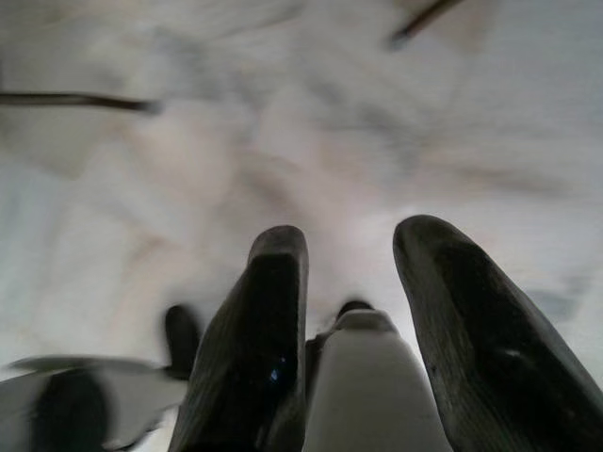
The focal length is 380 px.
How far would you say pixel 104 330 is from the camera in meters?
0.658

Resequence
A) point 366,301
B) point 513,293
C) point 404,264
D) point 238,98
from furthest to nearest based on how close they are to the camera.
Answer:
1. point 238,98
2. point 366,301
3. point 404,264
4. point 513,293

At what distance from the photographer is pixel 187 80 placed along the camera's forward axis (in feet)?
2.446

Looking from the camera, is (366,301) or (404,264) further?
(366,301)

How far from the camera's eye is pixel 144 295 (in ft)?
2.156

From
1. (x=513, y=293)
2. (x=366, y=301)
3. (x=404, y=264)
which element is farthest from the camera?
(x=366, y=301)

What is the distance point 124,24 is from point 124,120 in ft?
0.683

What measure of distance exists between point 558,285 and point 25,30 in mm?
1132

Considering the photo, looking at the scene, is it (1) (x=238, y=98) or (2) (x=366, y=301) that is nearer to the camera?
(2) (x=366, y=301)

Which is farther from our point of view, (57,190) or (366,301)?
(57,190)

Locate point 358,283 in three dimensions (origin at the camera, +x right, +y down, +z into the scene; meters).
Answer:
(0.092, 0.106, 0.632)

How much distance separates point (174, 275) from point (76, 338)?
0.209 m

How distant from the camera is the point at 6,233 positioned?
2.408ft

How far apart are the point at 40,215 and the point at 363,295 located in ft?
2.081

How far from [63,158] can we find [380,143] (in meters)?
0.621

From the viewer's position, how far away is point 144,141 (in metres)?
0.734

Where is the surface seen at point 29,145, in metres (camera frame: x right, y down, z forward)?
(-0.558, -0.152, 0.768)

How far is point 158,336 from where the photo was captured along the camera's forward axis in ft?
2.119

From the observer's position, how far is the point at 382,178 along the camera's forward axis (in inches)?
25.65

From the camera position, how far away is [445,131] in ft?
2.165

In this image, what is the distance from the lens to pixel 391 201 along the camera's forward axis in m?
0.645

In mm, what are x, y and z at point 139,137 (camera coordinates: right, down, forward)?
(-320, -163, 739)

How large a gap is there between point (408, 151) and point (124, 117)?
554 millimetres
